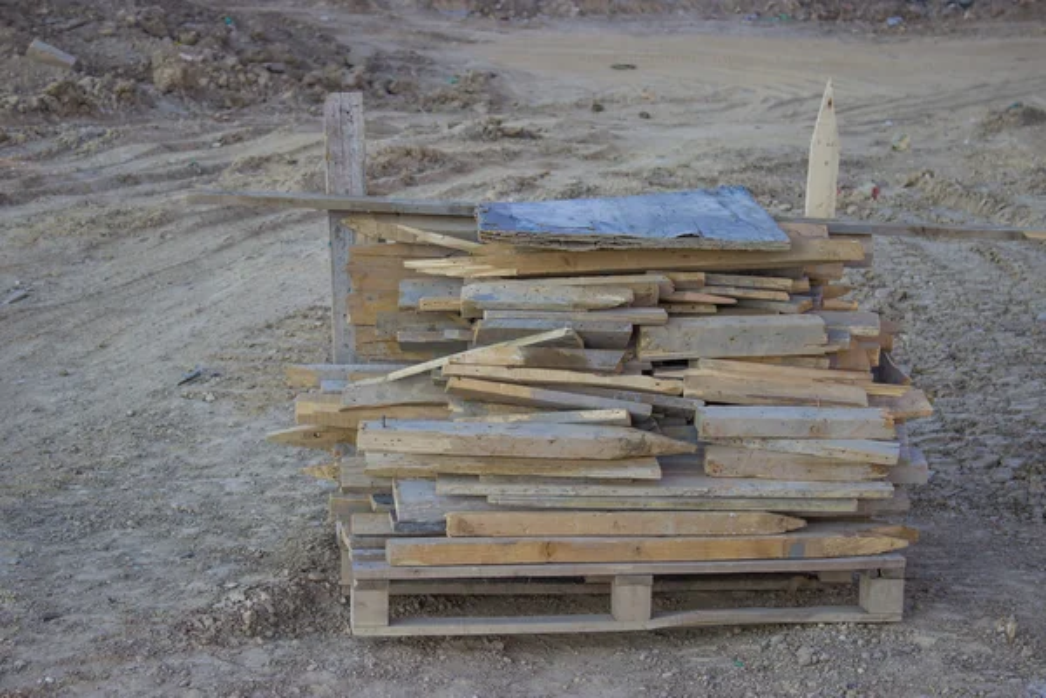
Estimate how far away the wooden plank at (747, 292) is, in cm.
621.1
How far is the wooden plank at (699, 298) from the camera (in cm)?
614.8
